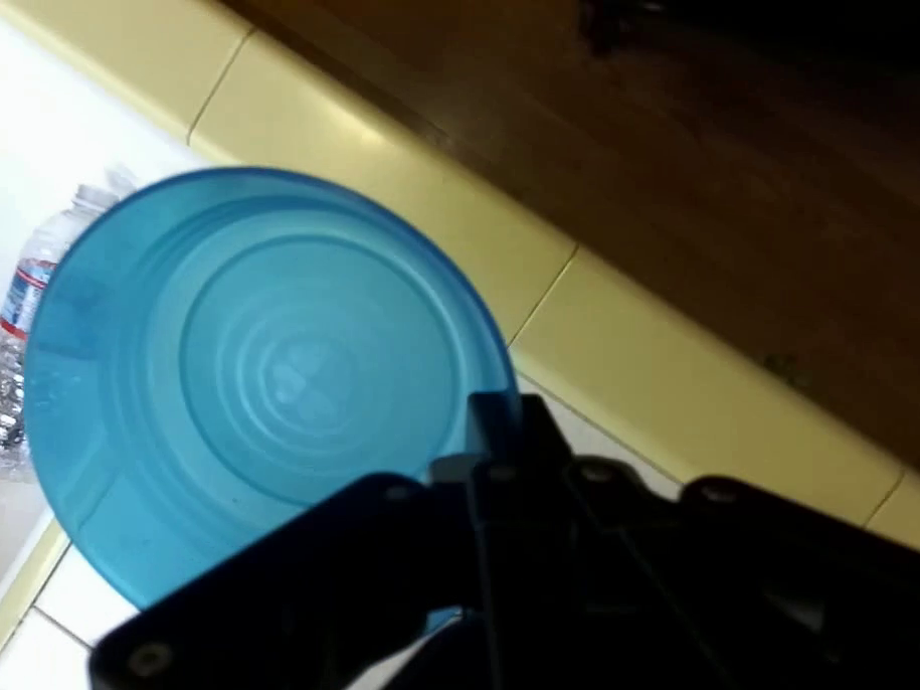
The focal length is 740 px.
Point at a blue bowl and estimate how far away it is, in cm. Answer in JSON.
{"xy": [265, 345], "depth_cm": 19.6}
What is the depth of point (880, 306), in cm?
109.5
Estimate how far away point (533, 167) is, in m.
1.12
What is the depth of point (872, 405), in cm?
111.1
